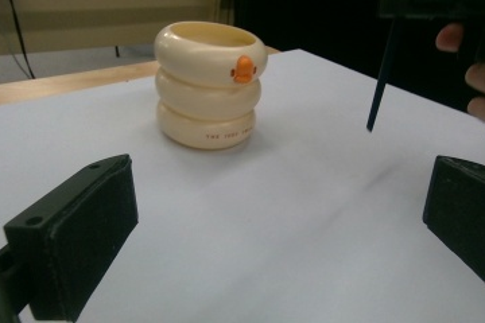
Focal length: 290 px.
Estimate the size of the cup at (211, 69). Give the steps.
True span ≈ 13.0 cm
Endpoints: (211, 23), (211, 150)
Apparent span = 150 − 23 = 127 px
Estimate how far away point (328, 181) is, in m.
0.281
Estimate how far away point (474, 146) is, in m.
0.381
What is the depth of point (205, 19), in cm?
178.9
